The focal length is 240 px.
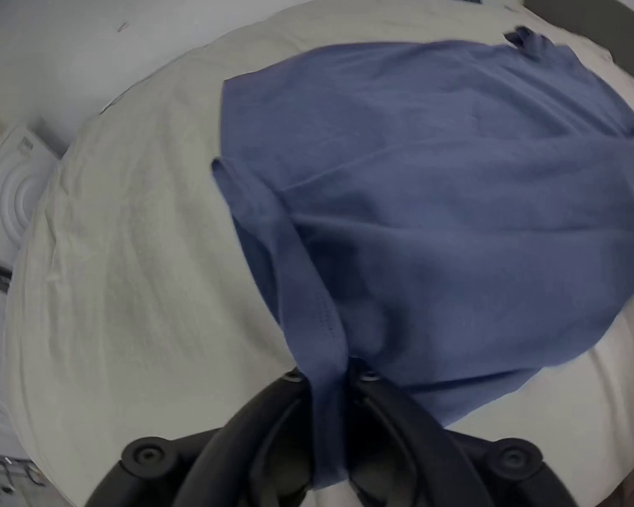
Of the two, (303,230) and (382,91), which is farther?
(382,91)

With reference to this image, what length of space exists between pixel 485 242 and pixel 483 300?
33 mm

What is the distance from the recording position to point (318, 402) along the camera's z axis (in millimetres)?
83

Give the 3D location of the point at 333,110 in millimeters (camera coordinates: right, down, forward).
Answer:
(12, -115, 171)

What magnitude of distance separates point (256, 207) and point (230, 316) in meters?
0.067

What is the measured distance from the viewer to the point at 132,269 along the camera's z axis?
0.515 ft

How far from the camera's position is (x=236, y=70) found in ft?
0.884

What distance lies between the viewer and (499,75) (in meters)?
0.159

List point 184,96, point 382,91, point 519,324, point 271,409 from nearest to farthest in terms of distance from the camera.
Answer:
point 271,409 → point 519,324 → point 382,91 → point 184,96

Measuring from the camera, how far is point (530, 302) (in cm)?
9.7

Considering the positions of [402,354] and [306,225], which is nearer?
[402,354]

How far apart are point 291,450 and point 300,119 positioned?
8.06 inches

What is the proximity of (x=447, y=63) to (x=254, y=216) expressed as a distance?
0.256 metres

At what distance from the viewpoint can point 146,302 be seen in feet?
0.464

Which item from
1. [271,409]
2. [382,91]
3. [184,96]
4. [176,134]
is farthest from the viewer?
[184,96]

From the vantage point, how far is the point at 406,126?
15.1 cm

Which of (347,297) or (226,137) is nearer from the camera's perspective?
(347,297)

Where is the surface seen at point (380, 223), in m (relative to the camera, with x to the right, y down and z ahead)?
(0.034, -0.016, 0.127)

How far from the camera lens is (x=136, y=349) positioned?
0.129m

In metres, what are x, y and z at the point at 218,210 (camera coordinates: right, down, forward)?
(-0.068, -0.029, 0.155)

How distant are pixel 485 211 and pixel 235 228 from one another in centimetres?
15.3

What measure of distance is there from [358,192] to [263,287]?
0.076 metres

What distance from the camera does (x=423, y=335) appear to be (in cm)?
10.4
